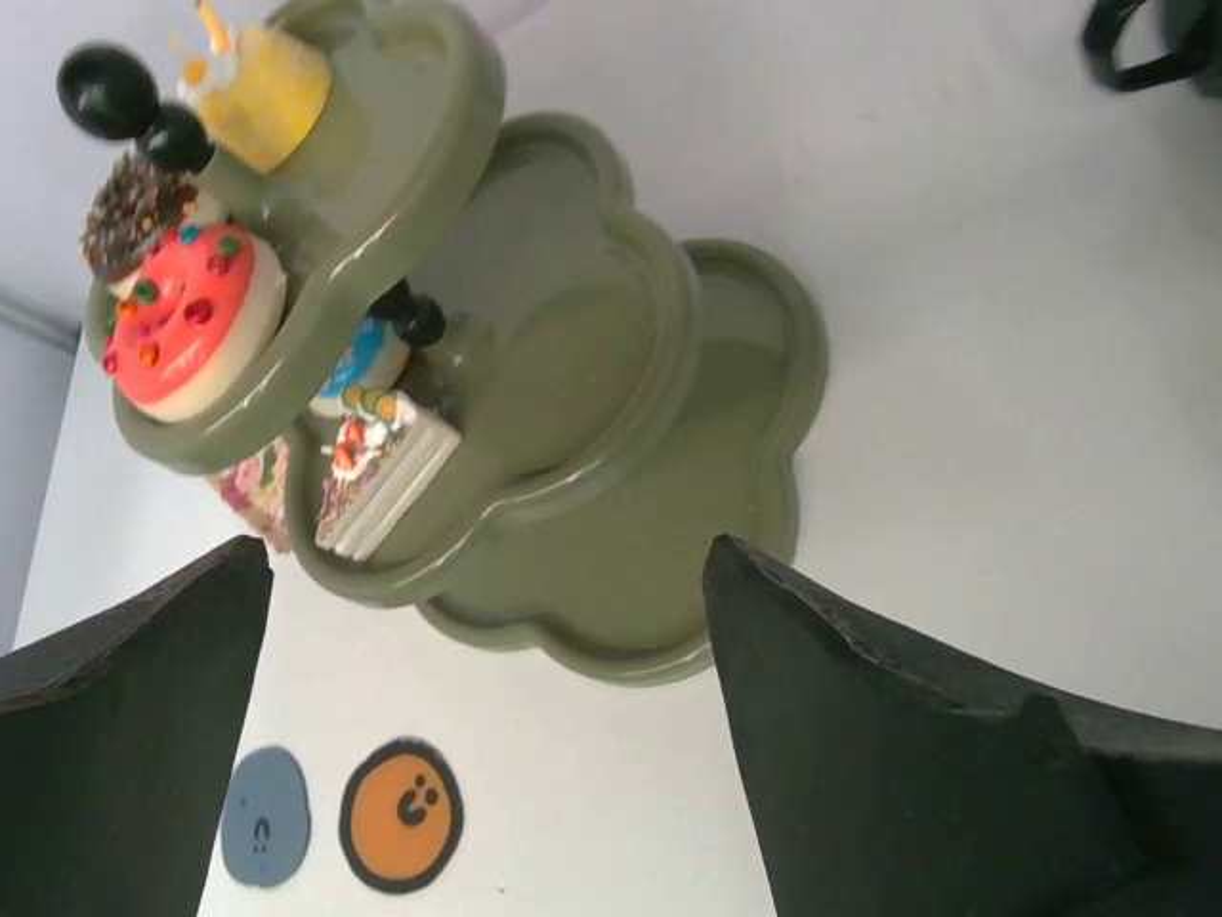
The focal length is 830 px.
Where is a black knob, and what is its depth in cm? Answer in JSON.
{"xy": [104, 77], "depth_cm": 24.5}
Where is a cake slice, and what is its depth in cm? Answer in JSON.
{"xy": [396, 440], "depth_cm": 33.9}
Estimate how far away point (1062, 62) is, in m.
0.396
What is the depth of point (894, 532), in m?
0.366
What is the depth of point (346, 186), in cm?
25.8
